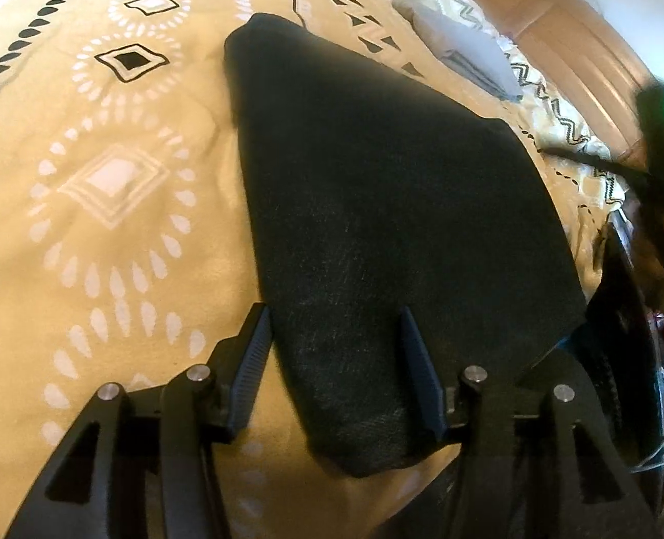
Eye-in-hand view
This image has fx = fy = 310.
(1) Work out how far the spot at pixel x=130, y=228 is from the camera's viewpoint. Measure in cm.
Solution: Roughly 9.2 cm.
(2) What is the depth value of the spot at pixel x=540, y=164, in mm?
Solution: Roughly 417 mm.
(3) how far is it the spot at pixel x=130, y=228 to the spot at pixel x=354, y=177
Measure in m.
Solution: Roughly 0.097 m.
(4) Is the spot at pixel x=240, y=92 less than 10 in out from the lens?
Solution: Yes.
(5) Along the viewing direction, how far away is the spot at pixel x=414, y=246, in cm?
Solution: Roughly 14.0 cm.
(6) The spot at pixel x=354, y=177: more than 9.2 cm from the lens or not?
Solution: Yes.
